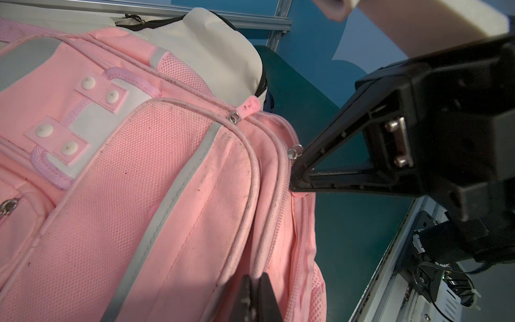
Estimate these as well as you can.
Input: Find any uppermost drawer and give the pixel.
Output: I can't spot any uppermost drawer.
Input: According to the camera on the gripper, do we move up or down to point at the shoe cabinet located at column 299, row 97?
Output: This photo doesn't show any shoe cabinet.
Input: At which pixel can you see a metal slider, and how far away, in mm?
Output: column 293, row 153, 128 millimeters
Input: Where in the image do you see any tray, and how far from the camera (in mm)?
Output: I can't spot any tray.
